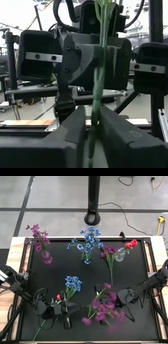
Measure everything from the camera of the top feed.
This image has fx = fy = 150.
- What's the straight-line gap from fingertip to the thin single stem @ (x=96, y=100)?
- Approx. 0.012 metres
